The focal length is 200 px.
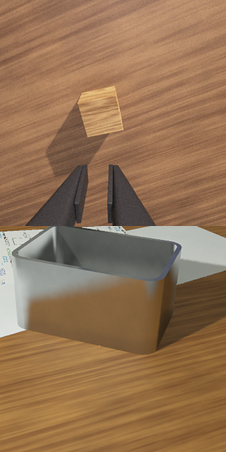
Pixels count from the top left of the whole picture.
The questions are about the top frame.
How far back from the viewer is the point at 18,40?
0.691 ft

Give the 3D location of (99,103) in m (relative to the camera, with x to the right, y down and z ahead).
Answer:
(-0.013, -0.010, 0.197)

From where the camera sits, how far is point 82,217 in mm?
309

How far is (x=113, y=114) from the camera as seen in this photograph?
0.663ft

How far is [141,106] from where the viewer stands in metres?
0.24

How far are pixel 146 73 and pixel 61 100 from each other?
0.351 ft

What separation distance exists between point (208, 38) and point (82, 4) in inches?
5.47

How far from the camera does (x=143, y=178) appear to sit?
284mm

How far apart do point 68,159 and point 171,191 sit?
0.528ft

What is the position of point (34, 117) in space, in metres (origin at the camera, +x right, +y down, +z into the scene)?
(-0.097, 0.006, 0.244)

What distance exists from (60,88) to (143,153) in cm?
13.8

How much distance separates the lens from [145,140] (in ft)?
0.85

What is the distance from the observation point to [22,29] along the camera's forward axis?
20.7 cm

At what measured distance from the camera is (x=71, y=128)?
0.824 ft

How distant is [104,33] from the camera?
210 millimetres

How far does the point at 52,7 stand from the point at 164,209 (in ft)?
1.03

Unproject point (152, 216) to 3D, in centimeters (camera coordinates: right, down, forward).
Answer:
(6.2, 16.4, 31.2)
